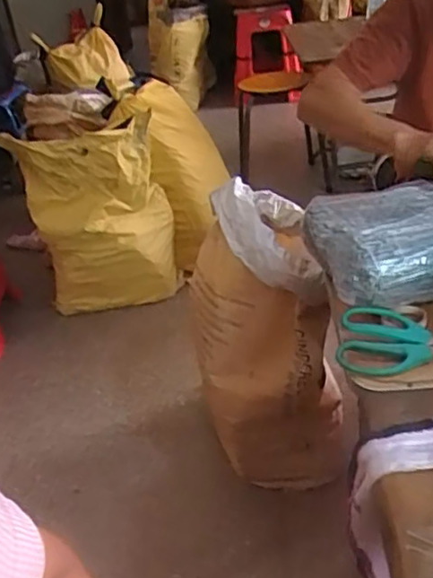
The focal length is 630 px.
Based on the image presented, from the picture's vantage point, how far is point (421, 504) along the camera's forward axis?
0.507m

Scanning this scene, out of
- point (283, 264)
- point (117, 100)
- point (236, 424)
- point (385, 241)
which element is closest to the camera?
point (385, 241)

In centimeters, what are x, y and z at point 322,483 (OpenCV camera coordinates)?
(21.9, 40.1, 130.6)

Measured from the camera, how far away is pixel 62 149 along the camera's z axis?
5.265 feet

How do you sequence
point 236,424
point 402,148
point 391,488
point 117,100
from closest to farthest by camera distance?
point 391,488 < point 402,148 < point 236,424 < point 117,100

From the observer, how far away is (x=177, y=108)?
1.896 metres

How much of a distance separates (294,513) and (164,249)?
0.916 m

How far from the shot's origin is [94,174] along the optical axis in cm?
168.2

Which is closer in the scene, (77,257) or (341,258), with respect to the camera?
(341,258)

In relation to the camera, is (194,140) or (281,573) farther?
(194,140)

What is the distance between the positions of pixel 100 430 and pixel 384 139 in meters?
1.006

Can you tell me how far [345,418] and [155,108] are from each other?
1.077 metres

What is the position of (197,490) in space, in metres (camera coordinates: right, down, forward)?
(-0.041, 0.437, 1.375)

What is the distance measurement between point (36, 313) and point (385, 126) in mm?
1472

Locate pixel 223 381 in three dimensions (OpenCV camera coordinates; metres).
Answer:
(0.014, 0.184, 1.251)

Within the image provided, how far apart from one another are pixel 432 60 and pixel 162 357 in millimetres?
1031

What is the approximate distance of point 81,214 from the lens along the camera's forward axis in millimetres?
1759

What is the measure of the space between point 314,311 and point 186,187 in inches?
35.75

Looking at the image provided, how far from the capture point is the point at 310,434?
1206mm

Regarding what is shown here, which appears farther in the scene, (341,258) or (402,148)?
(402,148)

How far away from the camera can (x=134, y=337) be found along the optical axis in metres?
1.868

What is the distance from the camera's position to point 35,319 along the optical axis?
2.057 m

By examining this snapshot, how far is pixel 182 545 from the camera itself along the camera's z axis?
1280 millimetres
